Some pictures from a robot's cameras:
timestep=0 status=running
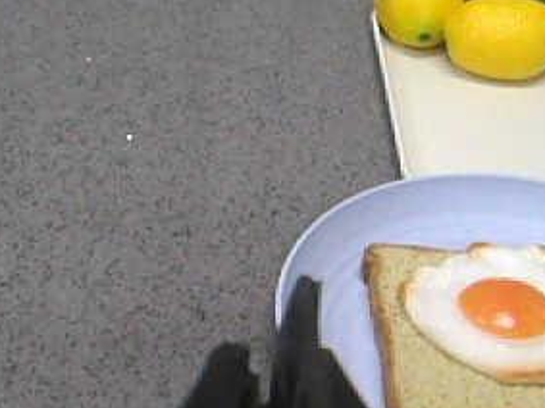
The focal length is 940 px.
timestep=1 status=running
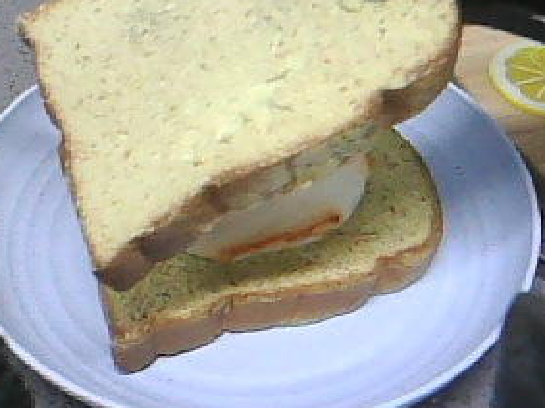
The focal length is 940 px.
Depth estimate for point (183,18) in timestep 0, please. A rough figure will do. About 70 centimeters from the camera.
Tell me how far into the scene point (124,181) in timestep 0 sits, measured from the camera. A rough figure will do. 52 centimeters or so.
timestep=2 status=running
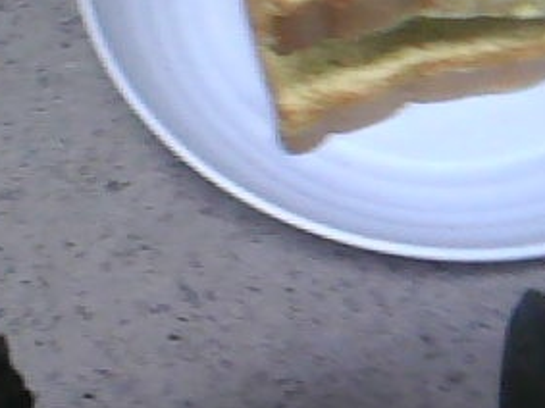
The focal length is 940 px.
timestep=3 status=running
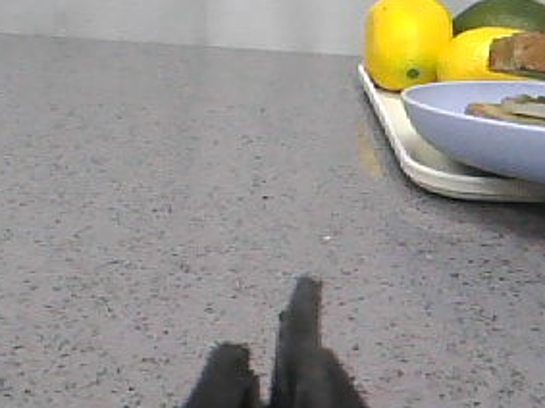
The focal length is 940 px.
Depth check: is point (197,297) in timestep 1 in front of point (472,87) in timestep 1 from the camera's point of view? yes
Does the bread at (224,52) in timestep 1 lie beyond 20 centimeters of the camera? yes
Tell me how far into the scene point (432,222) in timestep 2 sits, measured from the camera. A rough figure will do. Maybe 26 centimeters.
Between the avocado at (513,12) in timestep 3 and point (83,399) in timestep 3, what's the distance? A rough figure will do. They're about 46 centimeters apart.
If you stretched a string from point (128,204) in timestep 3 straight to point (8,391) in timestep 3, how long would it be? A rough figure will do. About 16 centimeters apart.
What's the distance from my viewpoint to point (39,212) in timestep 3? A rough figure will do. That's 42 centimeters.
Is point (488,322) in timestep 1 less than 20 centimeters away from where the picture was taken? no
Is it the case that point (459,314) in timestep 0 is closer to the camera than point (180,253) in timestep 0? yes
